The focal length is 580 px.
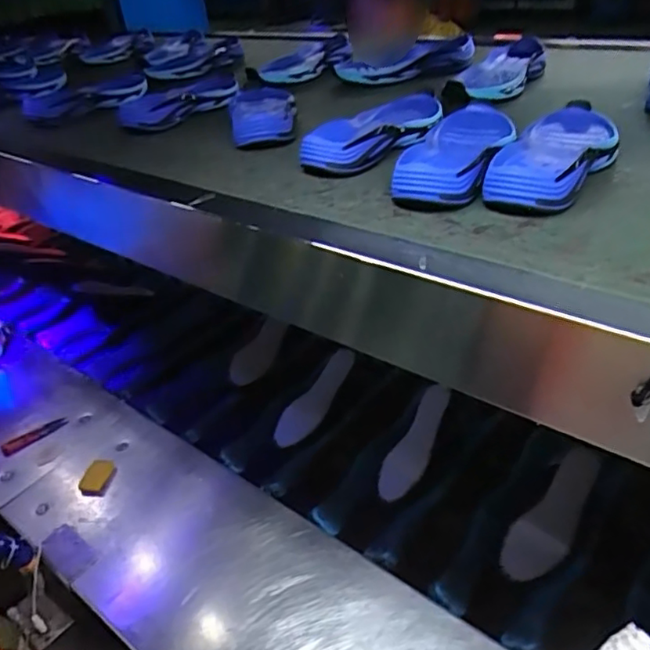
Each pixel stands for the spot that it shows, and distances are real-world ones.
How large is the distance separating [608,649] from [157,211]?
0.537 m

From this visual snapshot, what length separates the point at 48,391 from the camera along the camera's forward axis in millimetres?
1032

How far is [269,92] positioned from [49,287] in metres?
0.830

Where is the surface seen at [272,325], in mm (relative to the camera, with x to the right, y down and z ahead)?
(-101, 1, 1112)

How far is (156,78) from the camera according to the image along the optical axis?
3.579 feet

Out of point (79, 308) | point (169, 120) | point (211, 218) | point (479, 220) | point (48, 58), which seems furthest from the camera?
point (48, 58)

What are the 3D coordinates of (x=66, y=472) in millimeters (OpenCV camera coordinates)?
(-390, 222, 880)

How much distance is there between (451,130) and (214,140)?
33.6 cm

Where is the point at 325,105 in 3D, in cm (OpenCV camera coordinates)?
(0.1, -32.1, 85.5)

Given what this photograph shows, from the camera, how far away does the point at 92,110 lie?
3.037 ft

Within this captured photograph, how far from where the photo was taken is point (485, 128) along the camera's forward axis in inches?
24.33

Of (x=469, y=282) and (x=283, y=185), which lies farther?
(x=283, y=185)

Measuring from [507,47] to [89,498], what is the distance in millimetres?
894

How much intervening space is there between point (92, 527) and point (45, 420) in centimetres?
26.4

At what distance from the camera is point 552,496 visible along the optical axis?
0.745 metres

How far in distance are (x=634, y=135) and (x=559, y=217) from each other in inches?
8.64

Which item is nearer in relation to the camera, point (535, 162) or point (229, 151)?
point (535, 162)

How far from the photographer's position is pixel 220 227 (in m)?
0.553

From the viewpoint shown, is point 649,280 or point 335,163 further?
point 335,163

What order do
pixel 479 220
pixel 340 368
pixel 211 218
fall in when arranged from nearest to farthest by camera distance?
pixel 479 220, pixel 211 218, pixel 340 368

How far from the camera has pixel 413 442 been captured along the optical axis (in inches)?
34.08

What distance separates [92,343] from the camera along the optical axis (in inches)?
48.57

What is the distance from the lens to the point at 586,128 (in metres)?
0.609
